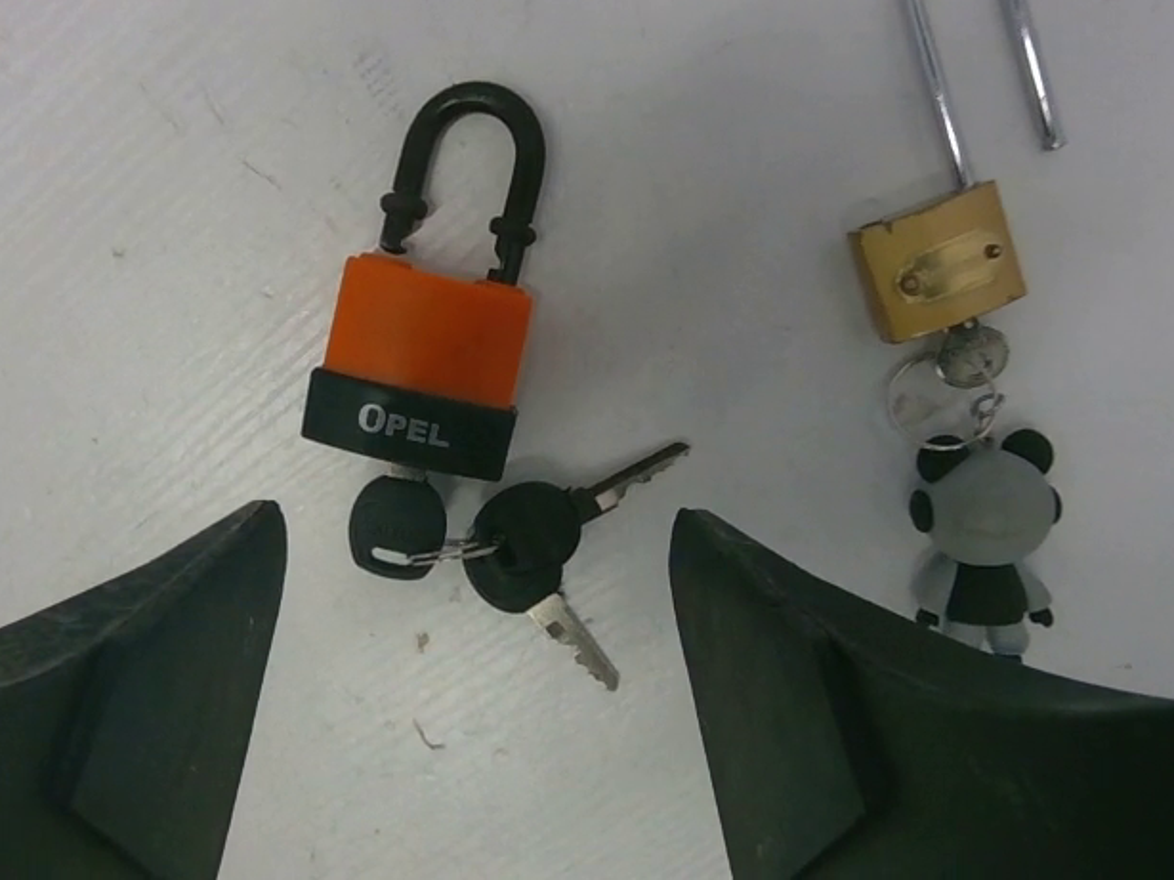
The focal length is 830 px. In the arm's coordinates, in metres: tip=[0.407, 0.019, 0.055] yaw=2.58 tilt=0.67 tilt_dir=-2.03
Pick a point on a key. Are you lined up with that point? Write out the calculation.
Key: pixel (399, 516)
Spot straight below the gripper: (490, 474)
Gap right in the picture ≈ -0.021 m
Gap up in the picture ≈ -0.012 m
Picture right, in the arm's axes = (cos(yaw), sin(yaw)) = (cos(2.58), sin(2.58)) = (-0.846, 0.533)
Picture up, in the arm's axes = (-sin(yaw), cos(yaw)) = (-0.533, -0.846)
Move = gap right · picture right + gap up · picture up = -0.021 · (-0.846, 0.533) + (-0.012) · (-0.533, -0.846) = (0.024, -0.001) m
Goal = tip + move = (0.407, 0.019) + (0.024, -0.001) = (0.431, 0.018) m
Distance to move = √(0.024² + (-0.001)²) = 0.024 m
Lined up (within 0.02 m)? 0.024 ≥ 0.02, so no
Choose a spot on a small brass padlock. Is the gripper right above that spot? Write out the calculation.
Small brass padlock: pixel (940, 268)
Spot straight below the gripper: (490, 474)
Gap right in the picture ≈ 0.095 m
Gap up in the picture ≈ 0.044 m
Picture right, in the arm's axes = (cos(yaw), sin(yaw)) = (cos(2.58), sin(2.58)) = (-0.846, 0.533)
Picture up, in the arm's axes = (-sin(yaw), cos(yaw)) = (-0.533, -0.846)
Move = gap right · picture right + gap up · picture up = 0.095 · (-0.846, 0.533) + 0.044 · (-0.533, -0.846) = (-0.104, 0.013) m
Goal = tip + move = (0.407, 0.019) + (-0.104, 0.013) = (0.303, 0.032) m
Distance to move = √((-0.104)² + 0.013²) = 0.105 m
Lined up (within 0.02 m)? 0.105 ≥ 0.02, so no
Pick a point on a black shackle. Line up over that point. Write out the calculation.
Black shackle: pixel (466, 98)
Spot straight below the gripper: (490, 474)
Gap right in the picture ≈ -0.006 m
Gap up in the picture ≈ 0.081 m
Picture right, in the arm's axes = (cos(yaw), sin(yaw)) = (cos(2.58), sin(2.58)) = (-0.846, 0.533)
Picture up, in the arm's axes = (-sin(yaw), cos(yaw)) = (-0.533, -0.846)
Move = gap right · picture right + gap up · picture up = -0.006 · (-0.846, 0.533) + 0.081 · (-0.533, -0.846) = (-0.038, -0.072) m
Goal = tip + move = (0.407, 0.019) + (-0.038, -0.072) = (0.369, -0.053) m
Distance to move = √((-0.038)² + (-0.072)²) = 0.081 m
Lined up already (within 0.02 m)? 0.081 ≥ 0.02, so no
